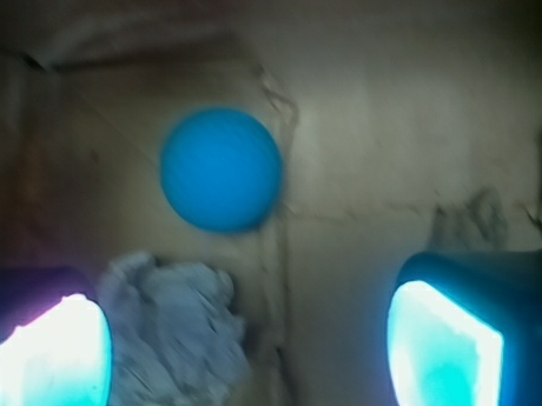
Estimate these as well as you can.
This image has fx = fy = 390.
Quick check: width of the blue ball near (222,170)? Measure in centimetres. Leave out the unit.
Answer: 4.0
What depth would a depth sensor at the camera report for the blue ball near (222,170)? Measure in centimetres. Leave out the unit.
Answer: 12.2
the depth at the crumpled paper wad near (174,338)? Measure in centimetres. Leave out the unit.
Answer: 11.5
